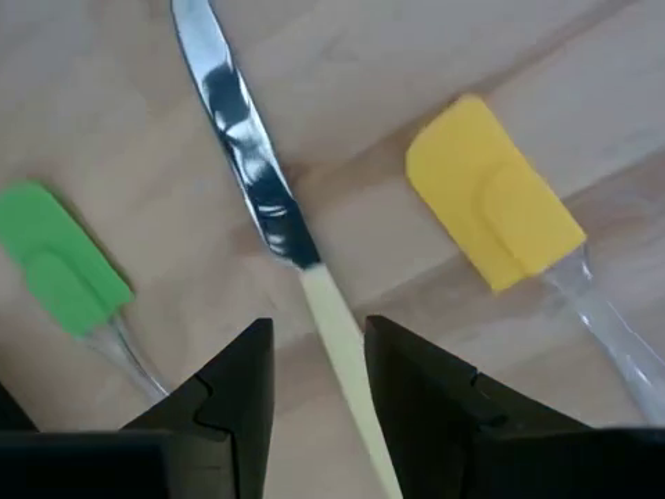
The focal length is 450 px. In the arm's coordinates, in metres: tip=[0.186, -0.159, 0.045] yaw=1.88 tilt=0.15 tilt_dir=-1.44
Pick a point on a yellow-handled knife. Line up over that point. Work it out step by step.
Yellow-handled knife: pixel (334, 319)
Going straight down, the gripper lands at: (324, 258)
Error right in the picture ≈ 0.004 m
Error up in the picture ≈ -0.023 m
Picture right, in the arm's axes = (cos(yaw), sin(yaw)) = (cos(1.88), sin(1.88)) = (-0.304, 0.953)
Picture up, in the arm's axes = (-sin(yaw), cos(yaw)) = (-0.953, -0.304)
Move = error right · picture right + error up · picture up = 0.004 · (-0.304, 0.953) + (-0.023) · (-0.953, -0.304) = (0.021, 0.011) m
Target = tip + move = (0.186, -0.159) + (0.021, 0.011) = (0.207, -0.148) m
Distance to move = √(0.021² + 0.011²) = 0.024 m
Lined up to begin with (within 0.02 m)? 0.024 ≥ 0.02, so no
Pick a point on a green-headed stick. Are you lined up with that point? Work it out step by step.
Green-headed stick: pixel (54, 264)
Going straight down, the gripper lands at: (324, 258)
Error right in the picture ≈ -0.109 m
Error up in the picture ≈ -0.008 m
Picture right, in the arm's axes = (cos(yaw), sin(yaw)) = (cos(1.88), sin(1.88)) = (-0.304, 0.953)
Picture up, in the arm's axes = (-sin(yaw), cos(yaw)) = (-0.953, -0.304)
Move = error right · picture right + error up · picture up = -0.109 · (-0.304, 0.953) + (-0.008) · (-0.953, -0.304) = (0.041, -0.101) m
Target = tip + move = (0.186, -0.159) + (0.041, -0.101) = (0.227, -0.260) m
Distance to move = √(0.041² + (-0.101)²) = 0.109 m
Lined up (within 0.02 m)? 0.109 ≥ 0.02, so no
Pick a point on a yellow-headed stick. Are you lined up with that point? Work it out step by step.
Yellow-headed stick: pixel (493, 209)
Going straight down, the gripper lands at: (324, 258)
Error right in the picture ≈ 0.053 m
Error up in the picture ≈ 0.021 m
Picture right, in the arm's axes = (cos(yaw), sin(yaw)) = (cos(1.88), sin(1.88)) = (-0.304, 0.953)
Picture up, in the arm's axes = (-sin(yaw), cos(yaw)) = (-0.953, -0.304)
Move = error right · picture right + error up · picture up = 0.053 · (-0.304, 0.953) + 0.021 · (-0.953, -0.304) = (-0.036, 0.044) m
Target = tip + move = (0.186, -0.159) + (-0.036, 0.044) = (0.150, -0.115) m
Distance to move = √((-0.036)² + 0.044²) = 0.057 m
Lined up (within 0.02 m)? 0.057 ≥ 0.02, so no
